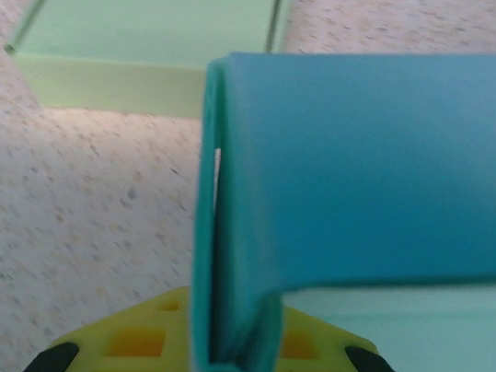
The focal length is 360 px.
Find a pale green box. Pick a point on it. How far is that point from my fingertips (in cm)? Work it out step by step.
Where the fingertips would meet: pixel (210, 307), depth ≈ 9.3 cm
Pale green box: pixel (121, 32), depth ≈ 19.7 cm
Ahead = object depth - fingertip depth = 19.7 - 9.3 = 10.4 cm
Right of the fingertips ≈ -4.8 cm
Down from the fingertips ≈ -11.3 cm
Total distance = √(ahead² + right² + down²) = √(10.4² + (-4.8)² + (-11.3)²) = 16.1 cm
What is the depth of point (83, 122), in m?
0.22
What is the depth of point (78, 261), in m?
0.18
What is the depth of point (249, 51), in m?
0.18
